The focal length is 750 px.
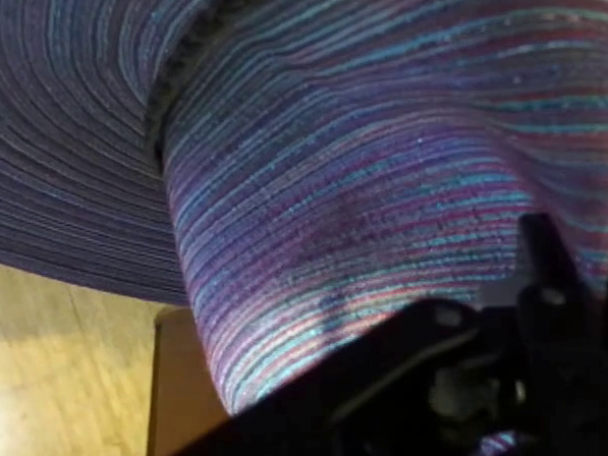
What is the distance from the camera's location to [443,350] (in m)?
0.11

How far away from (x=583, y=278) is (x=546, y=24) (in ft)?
0.18

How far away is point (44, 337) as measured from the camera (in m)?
1.71

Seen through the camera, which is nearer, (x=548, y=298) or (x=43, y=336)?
(x=548, y=298)

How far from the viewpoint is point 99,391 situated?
175.2 centimetres

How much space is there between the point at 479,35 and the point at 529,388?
87 millimetres

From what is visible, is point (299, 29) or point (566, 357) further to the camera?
point (299, 29)

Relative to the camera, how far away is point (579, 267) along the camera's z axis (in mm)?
138

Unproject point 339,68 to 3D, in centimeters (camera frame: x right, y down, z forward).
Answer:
(0.8, -3.6, 16.8)

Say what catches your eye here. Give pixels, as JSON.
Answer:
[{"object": "striped crown", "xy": [349, 161]}]

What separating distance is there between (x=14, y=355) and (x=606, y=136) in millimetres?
1721

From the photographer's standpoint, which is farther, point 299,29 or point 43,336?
point 43,336

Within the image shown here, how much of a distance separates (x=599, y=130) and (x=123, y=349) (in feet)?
5.50

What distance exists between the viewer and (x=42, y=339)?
1.71m

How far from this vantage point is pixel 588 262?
0.14 metres

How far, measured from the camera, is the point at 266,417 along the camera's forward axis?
10.1 centimetres

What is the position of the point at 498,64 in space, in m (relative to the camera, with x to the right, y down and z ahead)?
(0.041, -0.035, 0.154)

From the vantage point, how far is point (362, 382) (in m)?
0.11
